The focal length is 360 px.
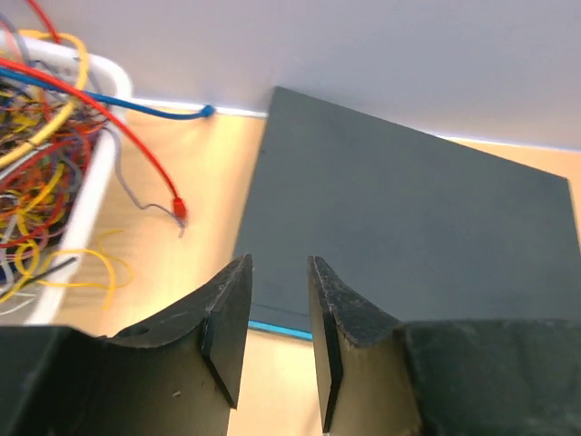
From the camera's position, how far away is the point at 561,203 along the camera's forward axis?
1.582ft

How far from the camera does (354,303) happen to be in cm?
9.1

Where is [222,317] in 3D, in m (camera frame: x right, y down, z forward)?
(-0.018, 0.024, 0.092)

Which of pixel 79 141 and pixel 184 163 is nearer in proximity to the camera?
pixel 79 141

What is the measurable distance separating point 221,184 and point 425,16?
275 millimetres

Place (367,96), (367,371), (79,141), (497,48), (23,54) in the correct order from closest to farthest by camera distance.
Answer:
(367,371)
(79,141)
(23,54)
(497,48)
(367,96)

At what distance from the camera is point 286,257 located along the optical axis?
0.36 meters

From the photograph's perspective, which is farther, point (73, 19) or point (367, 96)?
point (367, 96)

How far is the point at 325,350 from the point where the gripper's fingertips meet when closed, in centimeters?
7.3

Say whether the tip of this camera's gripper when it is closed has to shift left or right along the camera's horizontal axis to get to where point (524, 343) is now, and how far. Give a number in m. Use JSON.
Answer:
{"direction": "right", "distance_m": 0.027}

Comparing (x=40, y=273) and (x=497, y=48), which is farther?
(x=497, y=48)

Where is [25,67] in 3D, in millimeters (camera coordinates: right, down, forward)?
(-205, -119, 270)

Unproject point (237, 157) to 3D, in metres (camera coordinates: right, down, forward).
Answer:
(-0.069, -0.081, 0.440)

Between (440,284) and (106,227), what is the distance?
364 mm

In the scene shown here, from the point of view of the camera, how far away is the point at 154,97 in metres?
0.43

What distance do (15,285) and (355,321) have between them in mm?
267

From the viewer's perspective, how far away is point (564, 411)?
1.14 inches

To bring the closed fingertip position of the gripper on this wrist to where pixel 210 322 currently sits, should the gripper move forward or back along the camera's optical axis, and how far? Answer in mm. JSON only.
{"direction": "back", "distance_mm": 68}

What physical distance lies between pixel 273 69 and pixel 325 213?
0.17 metres

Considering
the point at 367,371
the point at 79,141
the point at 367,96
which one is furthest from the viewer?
the point at 367,96

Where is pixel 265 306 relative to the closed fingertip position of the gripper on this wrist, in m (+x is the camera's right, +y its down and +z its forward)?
(-0.020, 0.063, 0.189)

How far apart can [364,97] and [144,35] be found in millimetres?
259

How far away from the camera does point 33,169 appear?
10.50 inches

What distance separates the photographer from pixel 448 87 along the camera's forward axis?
1.434 ft

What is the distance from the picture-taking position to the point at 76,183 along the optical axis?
0.29 meters

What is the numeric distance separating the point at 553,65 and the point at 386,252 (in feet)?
0.97

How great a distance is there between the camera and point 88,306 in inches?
13.31
